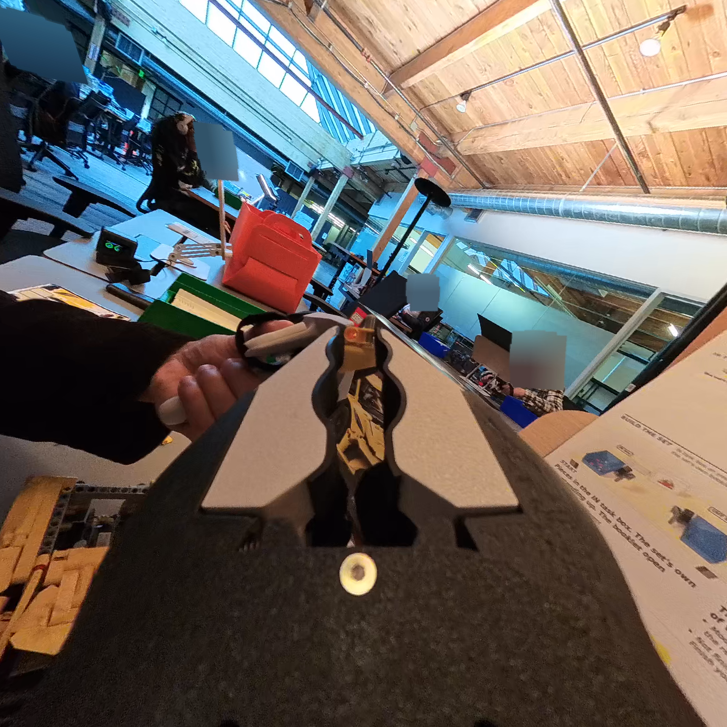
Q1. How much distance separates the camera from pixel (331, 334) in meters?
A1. about 0.13 metres

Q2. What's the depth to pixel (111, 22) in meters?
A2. about 4.71 metres

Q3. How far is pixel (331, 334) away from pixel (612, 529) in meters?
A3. about 0.31 metres

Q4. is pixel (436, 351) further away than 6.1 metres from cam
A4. no

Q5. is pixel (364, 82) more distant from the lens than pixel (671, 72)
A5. yes

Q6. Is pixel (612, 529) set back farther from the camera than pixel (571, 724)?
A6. yes

